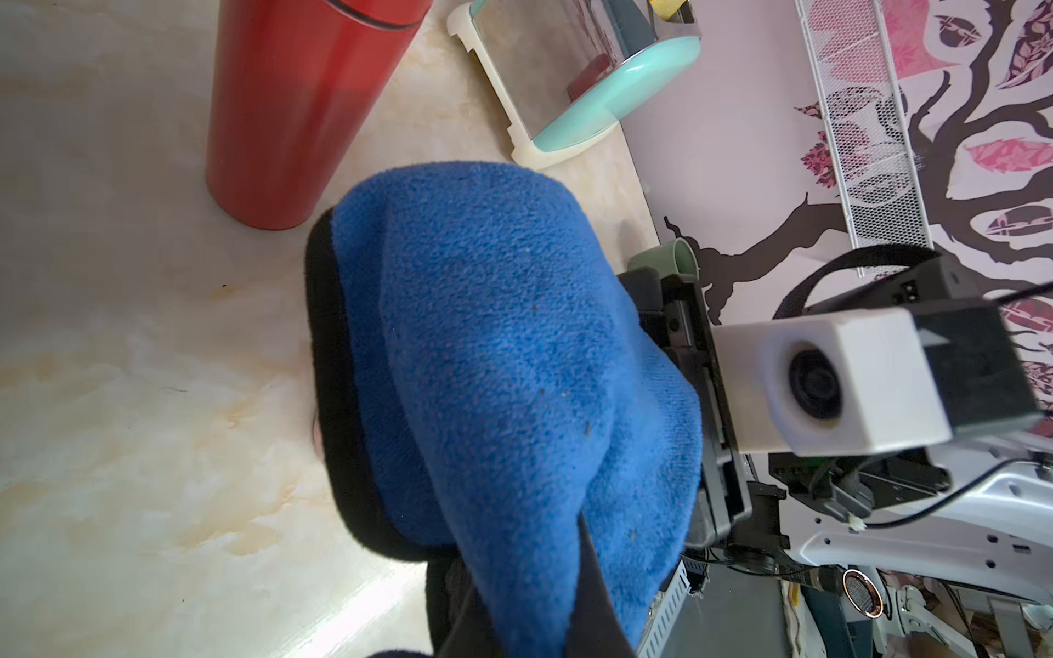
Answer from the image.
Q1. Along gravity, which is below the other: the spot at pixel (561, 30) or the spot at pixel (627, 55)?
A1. The spot at pixel (561, 30) is lower.

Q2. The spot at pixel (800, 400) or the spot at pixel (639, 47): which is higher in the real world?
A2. It's the spot at pixel (800, 400).

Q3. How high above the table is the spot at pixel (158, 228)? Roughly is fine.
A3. It's 0 in up.

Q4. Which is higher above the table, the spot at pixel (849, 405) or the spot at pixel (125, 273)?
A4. It's the spot at pixel (849, 405).

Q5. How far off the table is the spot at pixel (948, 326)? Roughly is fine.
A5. It's 12 in up.

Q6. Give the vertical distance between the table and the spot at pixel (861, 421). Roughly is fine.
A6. It's 11 in up.

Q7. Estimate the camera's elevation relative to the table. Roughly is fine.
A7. It's 12 in up.

